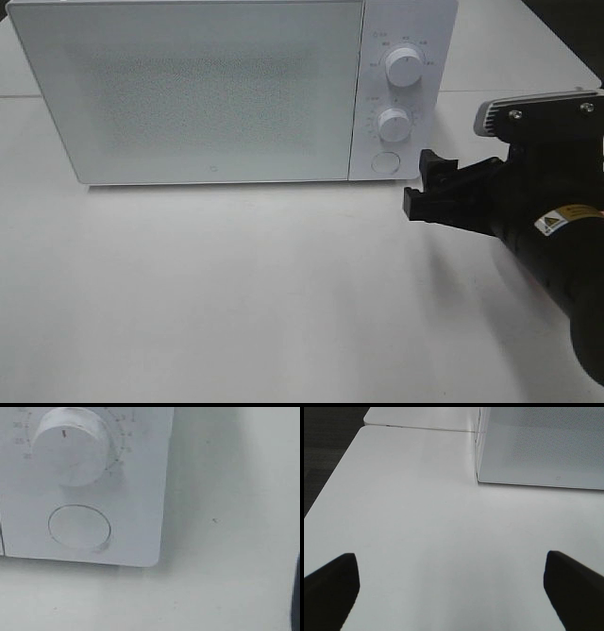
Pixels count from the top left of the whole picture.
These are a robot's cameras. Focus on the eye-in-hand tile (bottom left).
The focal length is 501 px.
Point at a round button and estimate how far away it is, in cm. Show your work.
Position in the image: (80, 526)
Opposite edges: (48, 525), (109, 529)
Apparent span = √((109 − 48)² + (529 − 525)²) = 61 px
True span ≈ 3.5 cm
Depth = focal length × true span / apparent span = 501 × 3.5 / 61 = 28.7 cm
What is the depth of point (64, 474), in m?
0.244
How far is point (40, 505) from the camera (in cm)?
27.6
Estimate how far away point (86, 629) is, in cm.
28.1
